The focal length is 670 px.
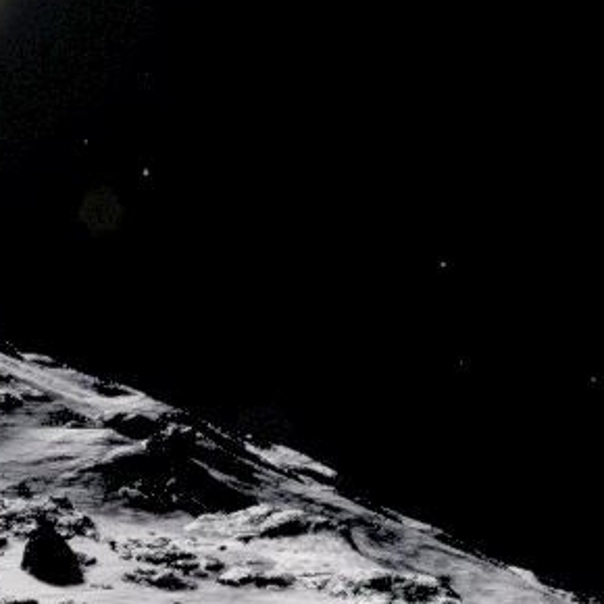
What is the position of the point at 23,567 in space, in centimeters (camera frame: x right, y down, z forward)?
(-1251, 1219, 2786)

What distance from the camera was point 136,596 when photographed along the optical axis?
25219 millimetres

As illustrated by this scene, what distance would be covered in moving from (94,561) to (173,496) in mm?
14081

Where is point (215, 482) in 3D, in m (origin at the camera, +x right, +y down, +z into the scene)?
(-6.77, 13.91, 49.32)

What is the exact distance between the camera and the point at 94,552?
31.7m

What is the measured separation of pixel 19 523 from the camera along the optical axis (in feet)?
115

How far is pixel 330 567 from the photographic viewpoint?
3330cm

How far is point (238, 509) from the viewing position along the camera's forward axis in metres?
46.3

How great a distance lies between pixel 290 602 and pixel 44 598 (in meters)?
9.85

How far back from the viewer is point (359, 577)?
99.4ft

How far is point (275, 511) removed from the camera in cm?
4288

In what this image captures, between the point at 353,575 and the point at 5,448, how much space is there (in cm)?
3031

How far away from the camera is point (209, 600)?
85.3 feet

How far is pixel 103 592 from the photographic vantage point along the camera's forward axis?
83.0 ft

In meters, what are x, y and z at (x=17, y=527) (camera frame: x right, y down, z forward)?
(-15.65, 12.74, 34.05)

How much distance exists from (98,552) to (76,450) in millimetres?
18355
